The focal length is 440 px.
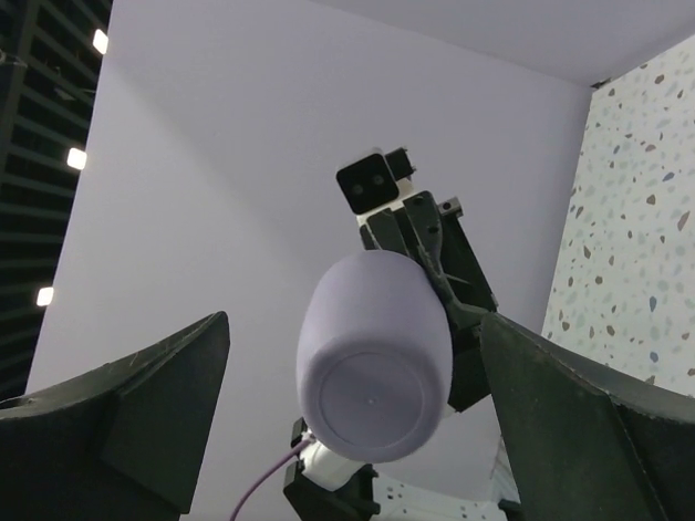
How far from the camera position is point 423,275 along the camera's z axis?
232 mm

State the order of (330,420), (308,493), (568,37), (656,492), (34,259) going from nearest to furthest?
(656,492) → (330,420) → (308,493) → (568,37) → (34,259)

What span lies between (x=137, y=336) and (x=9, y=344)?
226.9 centimetres

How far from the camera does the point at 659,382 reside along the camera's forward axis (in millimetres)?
545

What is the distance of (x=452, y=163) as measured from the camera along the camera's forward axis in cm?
85.1

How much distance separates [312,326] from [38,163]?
9.222 feet

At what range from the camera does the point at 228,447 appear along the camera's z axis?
2.682 ft

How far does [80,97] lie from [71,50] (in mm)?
258

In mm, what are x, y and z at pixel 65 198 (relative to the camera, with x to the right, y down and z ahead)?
(-1704, -375, 2658)

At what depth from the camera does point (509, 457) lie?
117 millimetres

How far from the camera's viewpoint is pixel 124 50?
787mm

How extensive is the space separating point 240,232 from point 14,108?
205.8 cm

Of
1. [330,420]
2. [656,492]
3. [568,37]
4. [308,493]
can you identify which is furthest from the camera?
[568,37]

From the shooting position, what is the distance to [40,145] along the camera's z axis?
2.361 metres

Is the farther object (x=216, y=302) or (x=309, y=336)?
(x=216, y=302)

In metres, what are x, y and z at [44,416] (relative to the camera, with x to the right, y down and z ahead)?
(-0.045, 0.023, 0.065)

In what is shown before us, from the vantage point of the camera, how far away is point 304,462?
0.476 metres

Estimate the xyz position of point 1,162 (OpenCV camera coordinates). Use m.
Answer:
(-1.686, -0.480, 2.149)

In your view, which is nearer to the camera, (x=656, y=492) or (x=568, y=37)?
(x=656, y=492)

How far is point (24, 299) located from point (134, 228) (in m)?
2.251

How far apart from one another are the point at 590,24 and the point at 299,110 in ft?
1.667

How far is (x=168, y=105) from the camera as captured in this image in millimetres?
797

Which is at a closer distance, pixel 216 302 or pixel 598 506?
pixel 598 506
